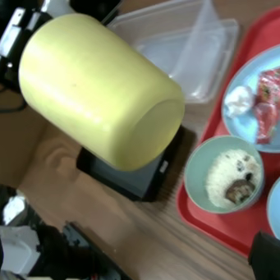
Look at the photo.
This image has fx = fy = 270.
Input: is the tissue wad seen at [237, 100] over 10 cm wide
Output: no
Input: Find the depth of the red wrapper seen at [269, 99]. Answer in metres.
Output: The red wrapper seen at [269, 99] appears at a camera distance of 0.414 m.
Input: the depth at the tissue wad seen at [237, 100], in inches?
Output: In camera coordinates, the tissue wad seen at [237, 100] has a depth of 16.6 in.
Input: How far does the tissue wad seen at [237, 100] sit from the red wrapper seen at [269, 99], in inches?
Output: The distance separating the red wrapper seen at [269, 99] and the tissue wad seen at [237, 100] is roughly 1.9 in.
